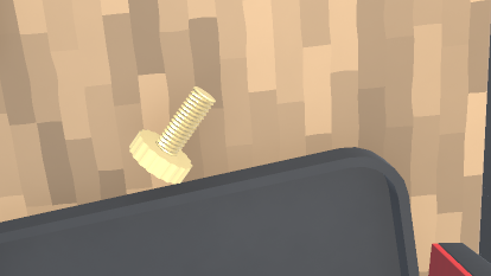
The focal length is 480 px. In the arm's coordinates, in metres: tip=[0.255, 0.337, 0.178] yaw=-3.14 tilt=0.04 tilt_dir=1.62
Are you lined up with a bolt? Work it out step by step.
Bolt: pixel (171, 140)
Spot straight below the gripper: (178, 80)
Error right in the image ≈ -0.005 m
Error up in the image ≈ -0.031 m
Image right, in the arm's axes = (cos(yaw), sin(yaw)) = (cos(-3.14), sin(-3.14)) = (-1.000, -0.002)
Image up, in the arm's axes = (-sin(yaw), cos(yaw)) = (0.002, -1.000)
Move = error right · image right + error up · image up = -0.005 · (-1.000, -0.002) + (-0.031) · (0.002, -1.000) = (0.005, 0.031) m
Goal = tip + move = (0.255, 0.337) + (0.005, 0.031) = (0.260, 0.368) m
Distance to move = √(0.005² + 0.031²) = 0.031 m
Lined up (within 0.02 m)? 0.031 ≥ 0.02, so no
